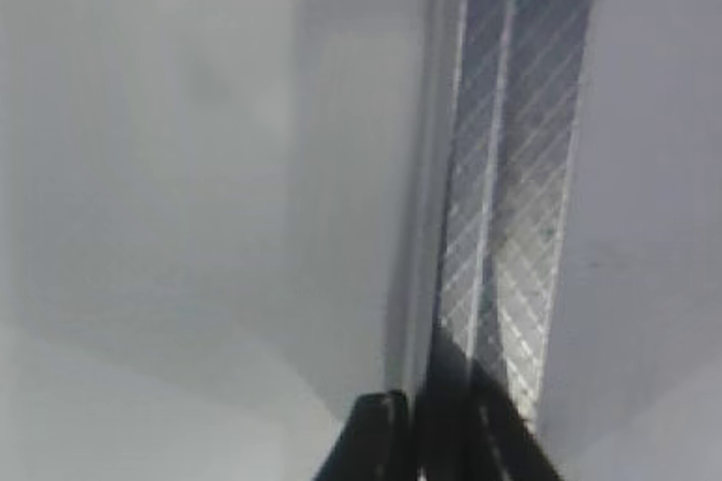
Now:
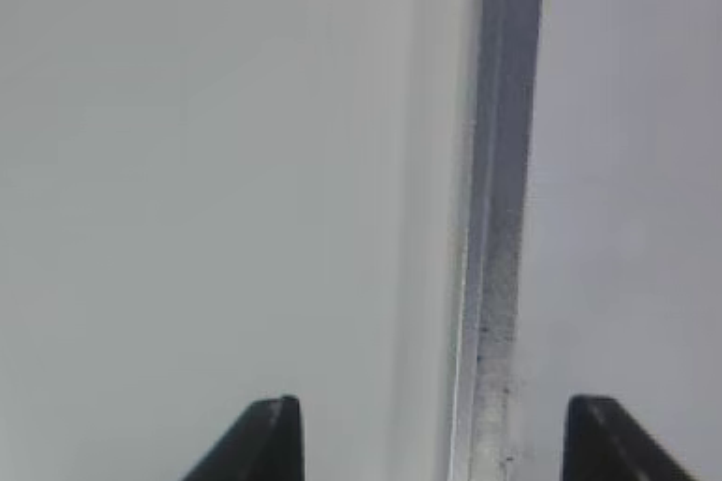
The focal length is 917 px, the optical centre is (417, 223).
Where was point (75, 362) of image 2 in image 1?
out of view
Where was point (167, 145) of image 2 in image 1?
out of view
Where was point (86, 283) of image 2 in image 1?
out of view
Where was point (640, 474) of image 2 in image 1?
on the gripper
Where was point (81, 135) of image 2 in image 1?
out of view
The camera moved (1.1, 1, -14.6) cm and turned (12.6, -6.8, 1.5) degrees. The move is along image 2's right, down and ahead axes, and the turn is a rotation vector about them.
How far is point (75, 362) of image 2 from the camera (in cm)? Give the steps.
Same point in image 1: out of view, so can't triangulate
Depth by eye ≈ 26.8 cm
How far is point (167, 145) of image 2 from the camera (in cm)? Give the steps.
Same point in image 1: out of view, so can't triangulate
Depth by eye ≈ 25.9 cm
